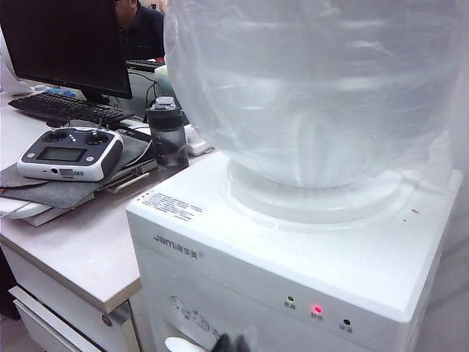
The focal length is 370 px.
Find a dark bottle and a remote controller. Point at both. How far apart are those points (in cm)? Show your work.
Dark bottle: at (167, 135), depth: about 75.9 cm
Remote controller: at (68, 152), depth: about 74.2 cm
Difference across the image: about 19.6 cm
Depth difference = 75.9 - 74.2 = 1.7 cm
Distance = sqrt(difference across the image^2 + depth difference^2) = sqrt(19.6^2 + 1.7^2) = 19.7 cm
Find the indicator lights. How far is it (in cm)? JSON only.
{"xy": [316, 310], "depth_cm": 29.6}
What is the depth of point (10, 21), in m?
1.094
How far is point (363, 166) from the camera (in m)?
0.312
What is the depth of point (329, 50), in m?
0.246
